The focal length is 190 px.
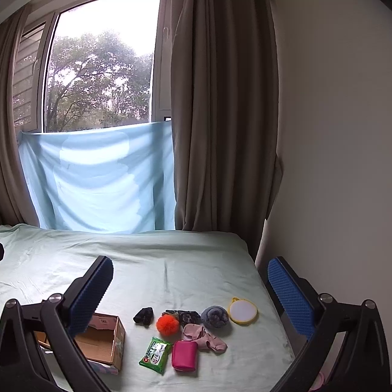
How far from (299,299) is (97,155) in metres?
1.203

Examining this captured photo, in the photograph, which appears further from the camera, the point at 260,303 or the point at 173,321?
the point at 260,303

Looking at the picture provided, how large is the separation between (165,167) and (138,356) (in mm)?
996

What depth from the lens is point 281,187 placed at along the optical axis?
2.933 ft

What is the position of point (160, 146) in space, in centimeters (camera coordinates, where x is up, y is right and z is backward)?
(29.6, -21.1, -107.3)

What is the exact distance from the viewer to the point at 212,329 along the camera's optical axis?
0.503m

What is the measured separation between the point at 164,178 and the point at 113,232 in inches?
21.56

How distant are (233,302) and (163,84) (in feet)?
3.820

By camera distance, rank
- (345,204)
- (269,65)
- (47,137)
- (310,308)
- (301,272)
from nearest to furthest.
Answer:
(310,308), (345,204), (301,272), (269,65), (47,137)

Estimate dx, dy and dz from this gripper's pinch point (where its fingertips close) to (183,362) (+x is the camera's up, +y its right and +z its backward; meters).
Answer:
(-0.402, -0.027, -0.223)

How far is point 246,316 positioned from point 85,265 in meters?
0.735

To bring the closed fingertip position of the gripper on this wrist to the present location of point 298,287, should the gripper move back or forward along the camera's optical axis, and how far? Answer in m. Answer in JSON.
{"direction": "back", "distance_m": 0.049}

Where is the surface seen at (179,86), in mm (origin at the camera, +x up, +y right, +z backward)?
(513, -73, -759)

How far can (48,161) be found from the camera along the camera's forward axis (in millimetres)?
987

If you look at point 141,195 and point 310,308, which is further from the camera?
point 141,195

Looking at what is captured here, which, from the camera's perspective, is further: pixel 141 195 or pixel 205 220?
pixel 141 195

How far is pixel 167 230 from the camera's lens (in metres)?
1.014

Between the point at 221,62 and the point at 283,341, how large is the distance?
121.1cm

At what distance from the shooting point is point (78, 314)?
0.059m

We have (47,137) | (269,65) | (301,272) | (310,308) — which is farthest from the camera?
(47,137)

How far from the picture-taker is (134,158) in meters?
1.070

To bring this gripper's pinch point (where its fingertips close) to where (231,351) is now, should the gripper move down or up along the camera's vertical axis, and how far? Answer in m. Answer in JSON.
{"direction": "down", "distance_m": 0.434}

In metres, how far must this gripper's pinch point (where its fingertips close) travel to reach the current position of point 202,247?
0.799

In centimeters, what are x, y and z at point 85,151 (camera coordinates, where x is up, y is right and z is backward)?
(29.0, -68.8, -100.5)

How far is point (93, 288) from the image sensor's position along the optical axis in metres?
0.078

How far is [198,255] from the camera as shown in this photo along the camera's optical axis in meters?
0.865

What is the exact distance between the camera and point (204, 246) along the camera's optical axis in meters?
0.905
